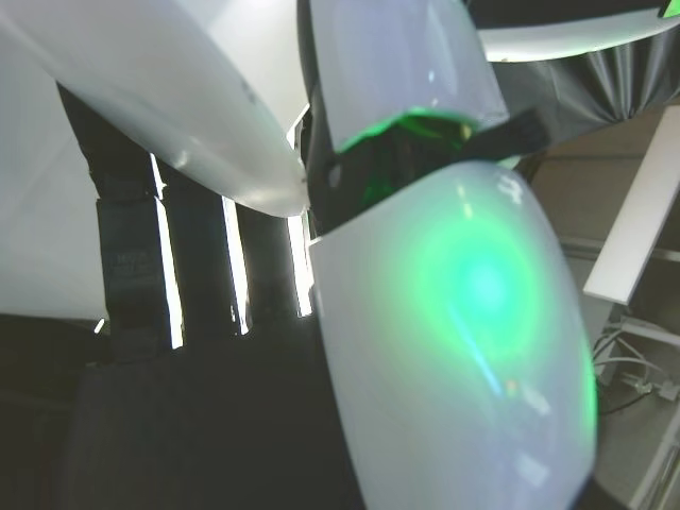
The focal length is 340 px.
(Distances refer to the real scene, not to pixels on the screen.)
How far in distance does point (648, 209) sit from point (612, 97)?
1.110m

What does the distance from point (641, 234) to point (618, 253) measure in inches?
5.29

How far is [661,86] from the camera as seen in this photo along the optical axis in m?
0.779

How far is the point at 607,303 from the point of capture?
156.1 centimetres

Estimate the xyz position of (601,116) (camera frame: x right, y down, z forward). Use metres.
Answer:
(0.698, -0.401, 0.876)

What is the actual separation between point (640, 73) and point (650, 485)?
192.2 centimetres

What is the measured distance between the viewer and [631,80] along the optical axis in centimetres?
78.5

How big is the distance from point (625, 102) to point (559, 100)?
15.8 cm

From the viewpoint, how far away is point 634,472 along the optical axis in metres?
1.638

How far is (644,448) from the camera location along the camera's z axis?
1.655 m

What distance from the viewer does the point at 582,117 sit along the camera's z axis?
893mm

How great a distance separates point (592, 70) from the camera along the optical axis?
2.593 ft

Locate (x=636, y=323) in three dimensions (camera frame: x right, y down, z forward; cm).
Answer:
(156.1, 31.4, 172.5)

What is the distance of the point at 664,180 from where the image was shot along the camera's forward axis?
158.5cm

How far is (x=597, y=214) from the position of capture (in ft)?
6.442

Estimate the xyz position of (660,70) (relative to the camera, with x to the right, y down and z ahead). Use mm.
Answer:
(752, -461, 753)
